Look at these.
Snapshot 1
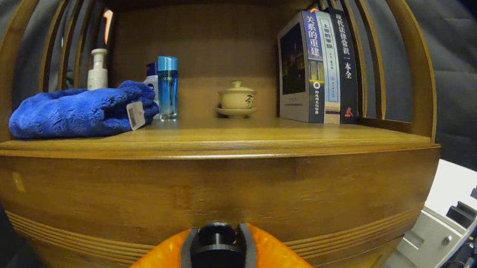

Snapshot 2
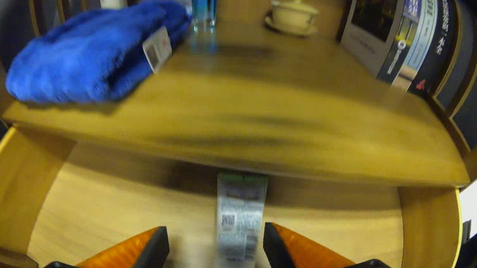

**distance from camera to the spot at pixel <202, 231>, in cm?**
18.3

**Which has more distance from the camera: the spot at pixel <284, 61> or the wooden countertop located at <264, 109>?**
spot at pixel <284, 61>

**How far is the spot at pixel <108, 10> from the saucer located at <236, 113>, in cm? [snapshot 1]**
49.9

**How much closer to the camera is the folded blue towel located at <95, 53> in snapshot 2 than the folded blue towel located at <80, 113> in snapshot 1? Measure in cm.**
4.6

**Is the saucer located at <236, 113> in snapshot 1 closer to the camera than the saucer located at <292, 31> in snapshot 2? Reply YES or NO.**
NO

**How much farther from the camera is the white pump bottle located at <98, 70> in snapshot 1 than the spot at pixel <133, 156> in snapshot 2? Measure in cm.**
11.2

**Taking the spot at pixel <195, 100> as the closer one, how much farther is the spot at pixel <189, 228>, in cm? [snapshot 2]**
3.4

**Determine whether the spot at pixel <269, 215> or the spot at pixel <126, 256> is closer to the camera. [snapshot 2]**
spot at pixel <126, 256>

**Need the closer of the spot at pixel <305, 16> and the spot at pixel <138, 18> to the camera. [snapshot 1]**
spot at pixel <305, 16>

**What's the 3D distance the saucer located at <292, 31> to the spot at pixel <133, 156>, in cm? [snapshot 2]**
32.2

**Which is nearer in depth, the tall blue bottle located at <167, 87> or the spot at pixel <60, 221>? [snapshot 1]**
spot at pixel <60, 221>

